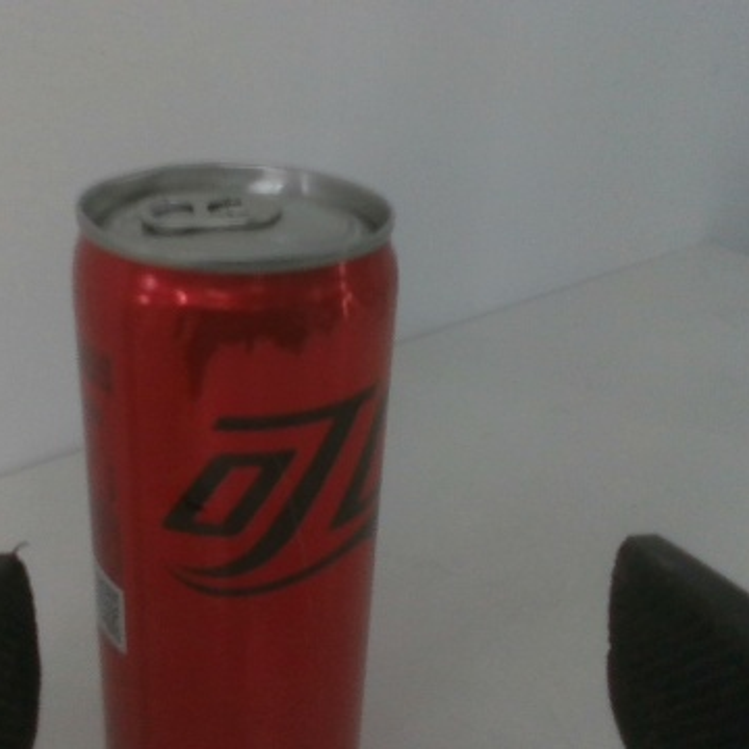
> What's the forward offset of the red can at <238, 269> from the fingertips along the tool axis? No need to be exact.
approximately 3 cm
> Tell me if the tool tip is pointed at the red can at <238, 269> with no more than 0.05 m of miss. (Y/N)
Y
